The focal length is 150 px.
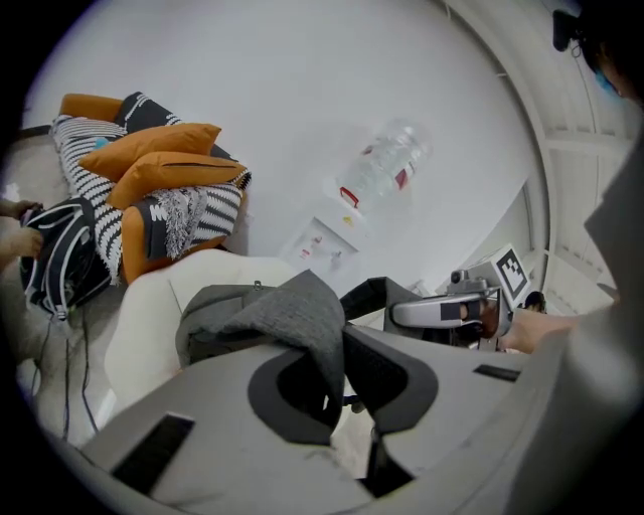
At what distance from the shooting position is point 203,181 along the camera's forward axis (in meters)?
0.440

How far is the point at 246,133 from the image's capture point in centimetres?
63.8

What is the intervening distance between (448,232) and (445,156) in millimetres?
540

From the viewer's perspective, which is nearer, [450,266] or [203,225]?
[203,225]

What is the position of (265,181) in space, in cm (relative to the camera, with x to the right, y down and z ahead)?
(-37.3, -40.5, 76.7)

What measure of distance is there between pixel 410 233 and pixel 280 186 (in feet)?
2.841

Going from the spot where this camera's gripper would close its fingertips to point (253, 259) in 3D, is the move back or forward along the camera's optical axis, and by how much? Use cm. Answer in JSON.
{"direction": "forward", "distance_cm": 42.7}

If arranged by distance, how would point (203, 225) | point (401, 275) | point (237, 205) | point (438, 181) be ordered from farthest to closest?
point (401, 275), point (438, 181), point (237, 205), point (203, 225)

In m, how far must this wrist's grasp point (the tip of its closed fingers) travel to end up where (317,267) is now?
0.589

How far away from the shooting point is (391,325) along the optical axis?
15.3cm

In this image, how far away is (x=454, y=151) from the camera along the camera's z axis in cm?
70.6

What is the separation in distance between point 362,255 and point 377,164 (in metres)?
0.593

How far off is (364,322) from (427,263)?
2.467 ft

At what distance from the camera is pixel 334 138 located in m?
0.688

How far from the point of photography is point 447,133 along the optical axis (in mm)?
655

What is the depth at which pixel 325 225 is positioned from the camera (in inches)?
23.08

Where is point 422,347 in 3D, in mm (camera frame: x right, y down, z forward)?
(46, 48, 63)

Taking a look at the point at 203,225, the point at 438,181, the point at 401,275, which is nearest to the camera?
the point at 203,225

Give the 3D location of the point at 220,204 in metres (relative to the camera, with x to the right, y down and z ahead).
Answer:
(-0.459, -0.203, 0.533)

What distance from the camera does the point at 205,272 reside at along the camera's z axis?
1.320ft

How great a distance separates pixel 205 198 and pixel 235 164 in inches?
10.22

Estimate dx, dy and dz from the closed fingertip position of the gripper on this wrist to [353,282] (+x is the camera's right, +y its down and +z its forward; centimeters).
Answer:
(15.6, 15.8, 97.7)

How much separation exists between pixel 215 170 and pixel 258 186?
1.037ft

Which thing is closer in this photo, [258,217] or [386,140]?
[386,140]

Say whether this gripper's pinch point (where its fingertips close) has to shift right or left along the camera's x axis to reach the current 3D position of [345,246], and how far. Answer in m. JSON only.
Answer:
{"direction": "right", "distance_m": 0.053}

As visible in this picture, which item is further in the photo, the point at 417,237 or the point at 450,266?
the point at 450,266

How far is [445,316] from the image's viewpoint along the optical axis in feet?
0.414
